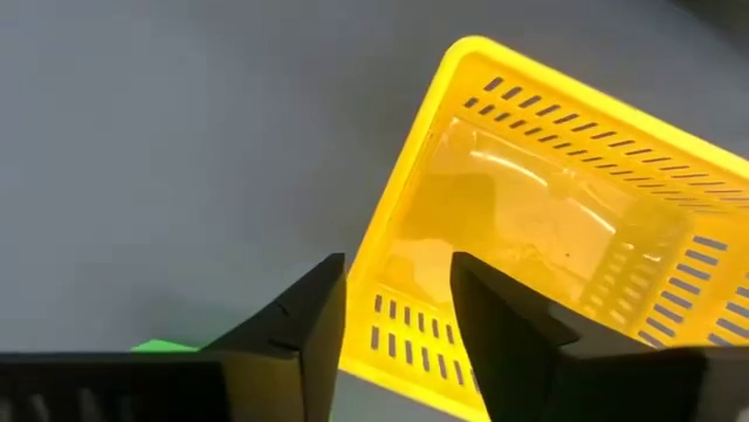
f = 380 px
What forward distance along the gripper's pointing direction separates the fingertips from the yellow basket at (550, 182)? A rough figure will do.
approximately 3 inches
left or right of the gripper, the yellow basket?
right
